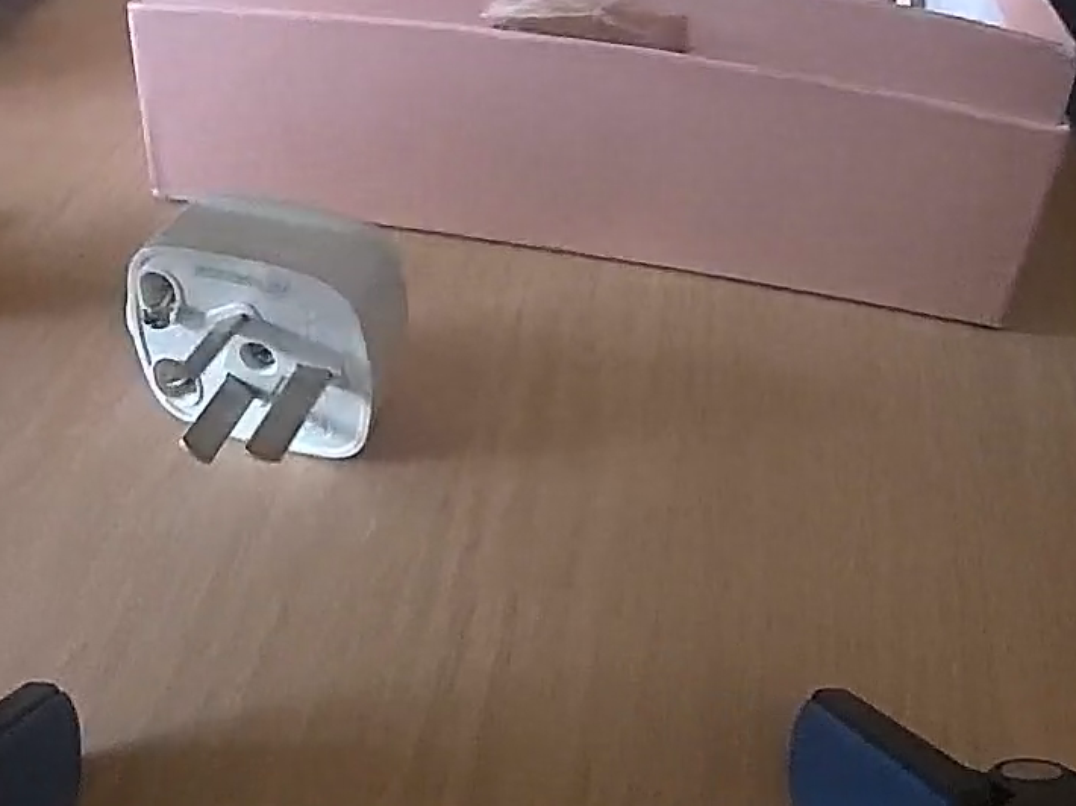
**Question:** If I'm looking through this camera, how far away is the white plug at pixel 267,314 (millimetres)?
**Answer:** 180 mm.

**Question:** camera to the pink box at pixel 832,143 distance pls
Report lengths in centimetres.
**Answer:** 21.0 cm.

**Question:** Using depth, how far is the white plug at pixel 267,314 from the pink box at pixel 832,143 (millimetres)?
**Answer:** 117 mm.

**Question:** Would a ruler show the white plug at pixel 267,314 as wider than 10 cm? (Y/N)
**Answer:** N.

